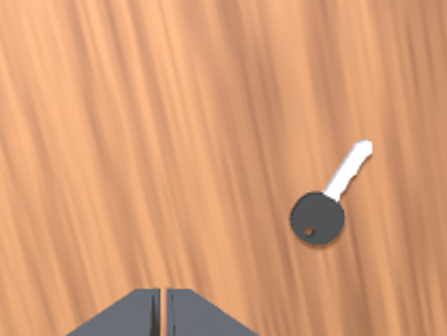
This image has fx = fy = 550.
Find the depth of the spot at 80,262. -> 20.0cm from the camera.
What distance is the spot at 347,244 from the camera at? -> About 20.9cm from the camera.
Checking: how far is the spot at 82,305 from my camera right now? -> 20.4cm.
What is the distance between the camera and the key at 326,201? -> Its depth is about 20.1cm.
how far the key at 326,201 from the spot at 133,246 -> approx 7.1cm
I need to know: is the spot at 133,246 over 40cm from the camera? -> Nope
